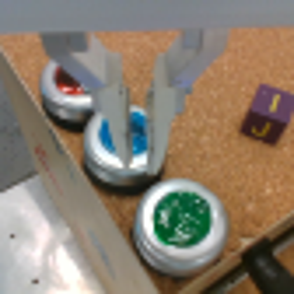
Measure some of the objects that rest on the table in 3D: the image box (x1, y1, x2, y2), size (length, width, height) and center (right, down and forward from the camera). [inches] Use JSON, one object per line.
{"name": "green lid metal tin", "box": [133, 178, 228, 276], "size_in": [2.5, 2.4, 1.6], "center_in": [0.9, 2.4, 10.6]}

